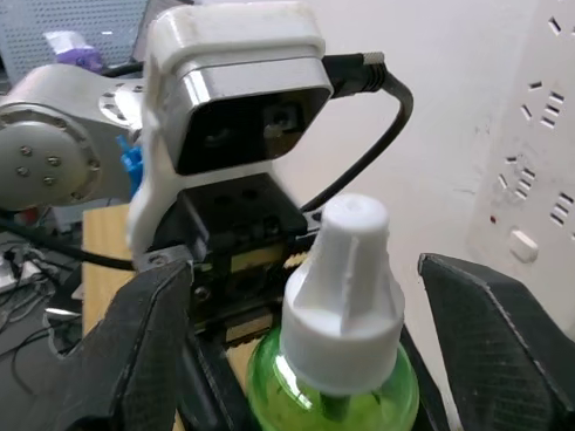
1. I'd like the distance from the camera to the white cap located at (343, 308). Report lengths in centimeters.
9.9 centimeters.
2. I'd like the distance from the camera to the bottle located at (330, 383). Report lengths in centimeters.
10.7 centimeters.
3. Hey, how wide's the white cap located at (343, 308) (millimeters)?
27 millimeters.
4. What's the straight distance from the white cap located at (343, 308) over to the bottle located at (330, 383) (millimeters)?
21 millimeters.
